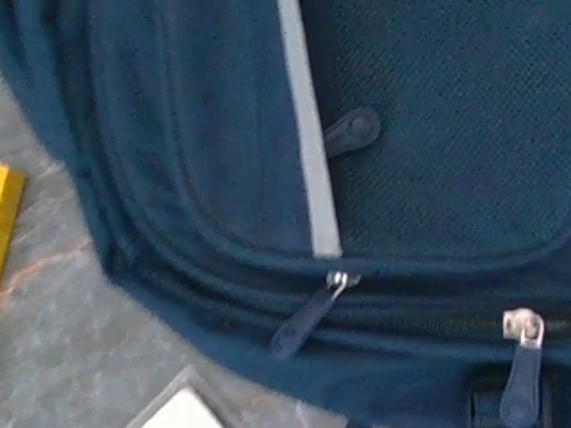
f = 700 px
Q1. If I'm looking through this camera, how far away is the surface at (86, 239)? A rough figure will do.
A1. approx. 35 centimeters

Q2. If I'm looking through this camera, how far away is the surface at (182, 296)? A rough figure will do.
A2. approx. 28 centimeters

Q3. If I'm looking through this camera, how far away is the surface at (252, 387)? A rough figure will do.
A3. approx. 30 centimeters

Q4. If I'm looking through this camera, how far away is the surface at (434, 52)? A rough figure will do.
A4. approx. 25 centimeters

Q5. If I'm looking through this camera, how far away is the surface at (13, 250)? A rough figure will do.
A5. approx. 37 centimeters

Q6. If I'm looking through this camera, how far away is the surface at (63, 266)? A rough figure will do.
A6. approx. 35 centimeters

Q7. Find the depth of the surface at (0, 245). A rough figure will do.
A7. approx. 36 centimeters

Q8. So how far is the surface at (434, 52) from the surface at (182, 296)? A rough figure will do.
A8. approx. 13 centimeters

